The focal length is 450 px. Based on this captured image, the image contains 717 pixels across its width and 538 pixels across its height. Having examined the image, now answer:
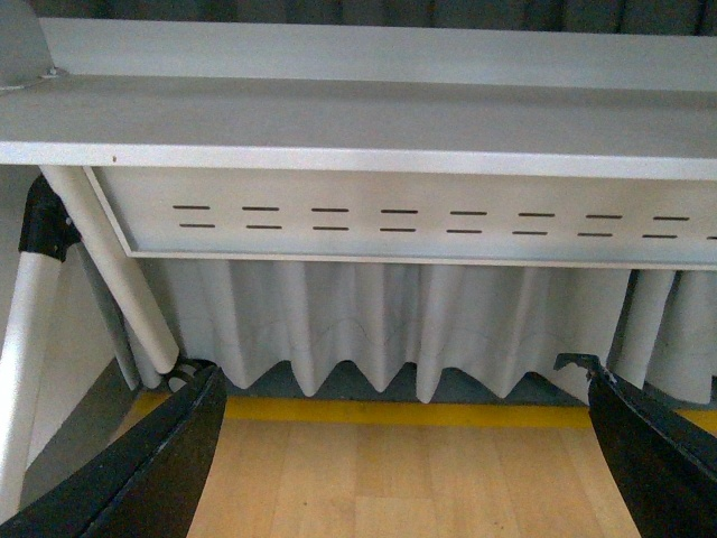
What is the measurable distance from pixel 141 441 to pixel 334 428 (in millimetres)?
762

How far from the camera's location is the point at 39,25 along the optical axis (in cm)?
53.4

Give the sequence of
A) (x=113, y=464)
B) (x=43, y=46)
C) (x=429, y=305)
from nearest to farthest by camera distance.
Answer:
(x=113, y=464), (x=43, y=46), (x=429, y=305)

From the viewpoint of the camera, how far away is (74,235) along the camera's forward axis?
566 mm

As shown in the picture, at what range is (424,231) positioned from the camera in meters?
0.578

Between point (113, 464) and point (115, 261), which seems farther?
point (115, 261)

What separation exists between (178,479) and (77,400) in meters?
0.724

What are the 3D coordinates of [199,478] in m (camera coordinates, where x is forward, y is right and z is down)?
(0.087, -0.031, 0.040)

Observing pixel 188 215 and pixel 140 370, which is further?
pixel 140 370

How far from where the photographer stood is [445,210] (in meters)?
0.559

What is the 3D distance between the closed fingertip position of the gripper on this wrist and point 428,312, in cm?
63.7

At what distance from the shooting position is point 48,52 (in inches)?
21.61

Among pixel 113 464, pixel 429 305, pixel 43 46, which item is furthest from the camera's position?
pixel 429 305

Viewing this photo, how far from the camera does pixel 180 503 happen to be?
0.262 feet

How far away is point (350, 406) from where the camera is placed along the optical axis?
0.837m

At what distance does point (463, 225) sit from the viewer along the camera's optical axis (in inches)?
22.61

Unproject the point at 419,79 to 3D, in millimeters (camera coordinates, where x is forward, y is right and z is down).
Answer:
(566, 78, -249)

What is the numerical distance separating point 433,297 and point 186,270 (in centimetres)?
40.2

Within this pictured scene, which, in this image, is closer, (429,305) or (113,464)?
(113,464)

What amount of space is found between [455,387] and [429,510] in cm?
25.2

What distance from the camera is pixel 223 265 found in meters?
0.687

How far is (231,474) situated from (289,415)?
145 millimetres

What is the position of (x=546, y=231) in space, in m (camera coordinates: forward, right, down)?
(0.586, 0.247, -0.058)

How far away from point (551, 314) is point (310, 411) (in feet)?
1.521

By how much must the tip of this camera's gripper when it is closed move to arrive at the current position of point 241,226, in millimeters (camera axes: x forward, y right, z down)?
(469, -158, -83)

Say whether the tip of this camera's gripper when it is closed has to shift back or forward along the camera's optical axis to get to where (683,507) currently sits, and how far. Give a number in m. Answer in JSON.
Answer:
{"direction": "back", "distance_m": 0.029}

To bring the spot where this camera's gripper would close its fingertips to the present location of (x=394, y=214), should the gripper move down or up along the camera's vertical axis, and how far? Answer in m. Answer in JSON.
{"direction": "up", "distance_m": 0.098}
